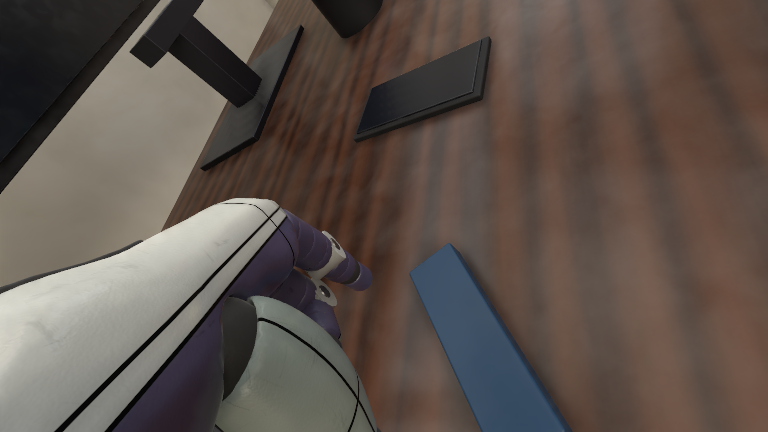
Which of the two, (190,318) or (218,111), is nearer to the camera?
(190,318)

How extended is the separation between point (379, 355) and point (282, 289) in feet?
0.564

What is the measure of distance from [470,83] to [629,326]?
265 mm

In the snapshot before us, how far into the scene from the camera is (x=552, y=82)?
13.14 inches

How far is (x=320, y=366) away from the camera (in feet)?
0.268

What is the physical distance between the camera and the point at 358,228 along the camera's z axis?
0.393 m

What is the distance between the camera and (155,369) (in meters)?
0.056

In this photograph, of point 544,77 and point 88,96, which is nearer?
point 544,77

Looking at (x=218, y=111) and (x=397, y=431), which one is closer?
(x=397, y=431)

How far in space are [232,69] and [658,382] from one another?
0.829 m

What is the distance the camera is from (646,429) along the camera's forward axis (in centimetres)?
18.3

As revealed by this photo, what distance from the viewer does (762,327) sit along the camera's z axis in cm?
17.6

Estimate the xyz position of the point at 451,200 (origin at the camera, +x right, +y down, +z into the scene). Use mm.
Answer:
(58, -13, 335)

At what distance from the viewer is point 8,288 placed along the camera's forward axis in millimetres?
62

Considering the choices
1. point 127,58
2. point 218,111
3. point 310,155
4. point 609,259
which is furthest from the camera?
point 218,111

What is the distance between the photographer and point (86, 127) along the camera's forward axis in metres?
1.312

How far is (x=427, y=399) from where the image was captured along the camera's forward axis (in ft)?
0.839

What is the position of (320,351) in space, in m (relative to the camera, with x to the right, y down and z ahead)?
(-0.014, 0.029, 0.083)

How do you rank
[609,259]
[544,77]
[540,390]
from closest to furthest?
[540,390], [609,259], [544,77]

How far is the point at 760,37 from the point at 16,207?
1.563 m

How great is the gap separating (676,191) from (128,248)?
0.888 ft

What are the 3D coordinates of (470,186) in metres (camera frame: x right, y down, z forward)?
(0.074, -0.025, 0.330)

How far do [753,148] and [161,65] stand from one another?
6.124 ft
